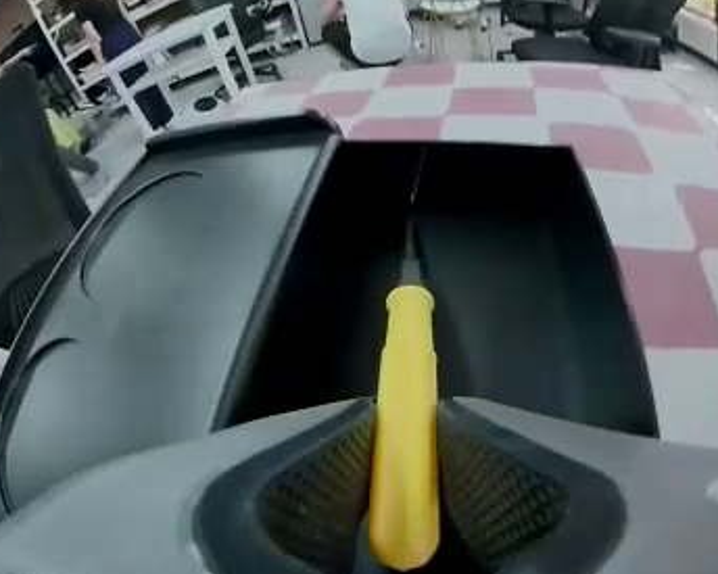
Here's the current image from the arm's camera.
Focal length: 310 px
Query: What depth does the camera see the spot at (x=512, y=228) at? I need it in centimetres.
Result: Maybe 19.0 centimetres.
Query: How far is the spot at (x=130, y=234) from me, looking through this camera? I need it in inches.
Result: I'd say 5.9 inches.
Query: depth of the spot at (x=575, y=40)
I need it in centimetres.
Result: The spot at (x=575, y=40) sits about 104.5 centimetres away.
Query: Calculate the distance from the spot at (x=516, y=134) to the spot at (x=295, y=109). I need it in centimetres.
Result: Straight line: 25.5 centimetres.
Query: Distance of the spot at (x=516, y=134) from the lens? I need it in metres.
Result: 0.230 metres from the camera.
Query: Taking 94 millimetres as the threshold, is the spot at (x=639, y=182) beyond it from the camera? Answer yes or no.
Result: yes
